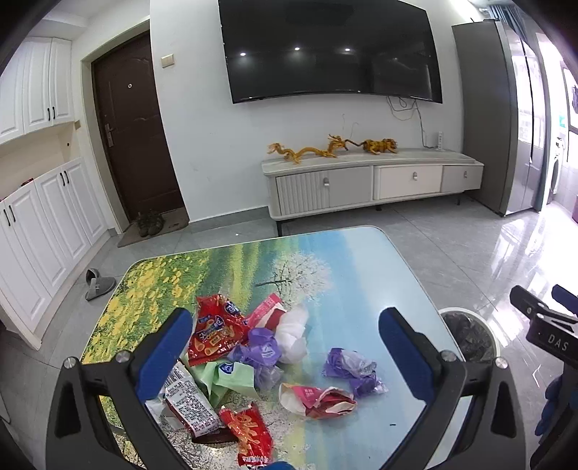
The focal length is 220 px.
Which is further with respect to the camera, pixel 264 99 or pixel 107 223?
pixel 107 223

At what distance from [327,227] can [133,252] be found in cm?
148.0

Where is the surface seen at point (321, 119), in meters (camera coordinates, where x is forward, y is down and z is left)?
(1.247, -0.796, -0.228)

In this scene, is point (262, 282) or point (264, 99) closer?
point (262, 282)

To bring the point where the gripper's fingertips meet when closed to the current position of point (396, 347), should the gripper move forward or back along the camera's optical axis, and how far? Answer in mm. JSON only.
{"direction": "back", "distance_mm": 50}

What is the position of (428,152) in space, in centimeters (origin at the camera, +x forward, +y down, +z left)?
(131.6, -68.4, -106.9)

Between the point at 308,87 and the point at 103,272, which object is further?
the point at 103,272

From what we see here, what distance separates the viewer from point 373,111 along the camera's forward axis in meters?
1.24

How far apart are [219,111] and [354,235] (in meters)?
1.20

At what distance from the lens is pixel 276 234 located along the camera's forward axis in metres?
1.38

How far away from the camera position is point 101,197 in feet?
5.25

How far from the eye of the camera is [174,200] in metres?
1.99

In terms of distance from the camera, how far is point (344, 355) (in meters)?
0.20

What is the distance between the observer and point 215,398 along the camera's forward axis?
0.18 metres

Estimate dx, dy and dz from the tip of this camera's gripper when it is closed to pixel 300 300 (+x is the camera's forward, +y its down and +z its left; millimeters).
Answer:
(177, 46, -20)

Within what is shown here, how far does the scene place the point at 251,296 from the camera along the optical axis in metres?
0.33

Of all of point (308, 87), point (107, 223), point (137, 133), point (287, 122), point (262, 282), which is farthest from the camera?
point (107, 223)

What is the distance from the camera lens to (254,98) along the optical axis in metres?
1.08

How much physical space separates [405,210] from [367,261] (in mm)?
1308

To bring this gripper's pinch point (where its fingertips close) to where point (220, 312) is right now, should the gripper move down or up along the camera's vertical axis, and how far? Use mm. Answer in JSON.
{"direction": "down", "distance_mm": 39}

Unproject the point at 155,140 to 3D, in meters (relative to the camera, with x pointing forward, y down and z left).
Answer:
(1.654, -0.965, 1.226)

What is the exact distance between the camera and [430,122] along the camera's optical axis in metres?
1.30

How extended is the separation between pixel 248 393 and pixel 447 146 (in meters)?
2.15

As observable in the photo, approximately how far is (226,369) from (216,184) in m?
1.38

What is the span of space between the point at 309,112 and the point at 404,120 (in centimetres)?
74.3

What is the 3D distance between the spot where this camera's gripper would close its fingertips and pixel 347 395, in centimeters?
13.8

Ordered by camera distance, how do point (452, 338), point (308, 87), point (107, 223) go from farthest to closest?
point (107, 223) → point (308, 87) → point (452, 338)
